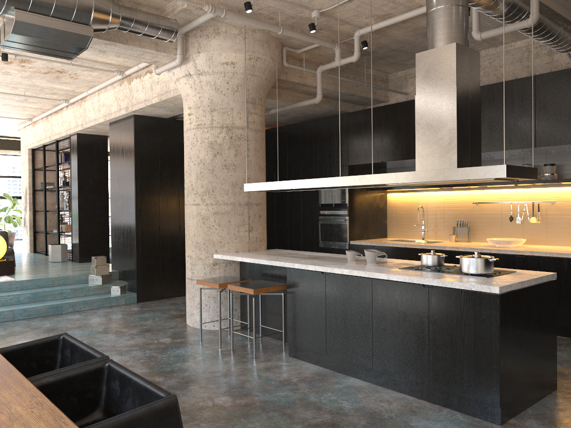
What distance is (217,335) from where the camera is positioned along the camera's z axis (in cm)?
586

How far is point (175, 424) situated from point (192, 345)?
3.52m

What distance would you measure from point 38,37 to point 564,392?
17.7 feet

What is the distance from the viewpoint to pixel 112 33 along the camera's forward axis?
17.6 feet

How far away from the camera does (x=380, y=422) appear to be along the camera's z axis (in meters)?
3.45

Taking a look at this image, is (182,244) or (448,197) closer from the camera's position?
(448,197)

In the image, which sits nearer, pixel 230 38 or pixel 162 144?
pixel 230 38

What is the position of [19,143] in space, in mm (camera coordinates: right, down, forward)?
(-7776, -2060, 14442)

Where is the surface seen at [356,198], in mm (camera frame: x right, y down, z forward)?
(1156, -251, 8102)

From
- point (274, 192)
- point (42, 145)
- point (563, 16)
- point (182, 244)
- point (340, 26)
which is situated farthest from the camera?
point (42, 145)

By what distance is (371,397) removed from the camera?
390 centimetres

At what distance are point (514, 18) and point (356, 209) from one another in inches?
154

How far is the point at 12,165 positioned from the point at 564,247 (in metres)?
14.4

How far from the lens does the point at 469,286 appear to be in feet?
11.5

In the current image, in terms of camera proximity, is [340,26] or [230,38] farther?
[340,26]

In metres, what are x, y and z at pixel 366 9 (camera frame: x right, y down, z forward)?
(0.94, -2.38, 5.75)

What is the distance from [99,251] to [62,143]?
2.90 meters

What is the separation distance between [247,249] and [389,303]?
101 inches

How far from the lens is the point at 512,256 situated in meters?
6.02

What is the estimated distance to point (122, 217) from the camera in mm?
8268

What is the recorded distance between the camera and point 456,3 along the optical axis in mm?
3963

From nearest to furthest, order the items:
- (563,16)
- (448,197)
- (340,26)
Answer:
(563,16)
(340,26)
(448,197)

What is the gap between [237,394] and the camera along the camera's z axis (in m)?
3.98
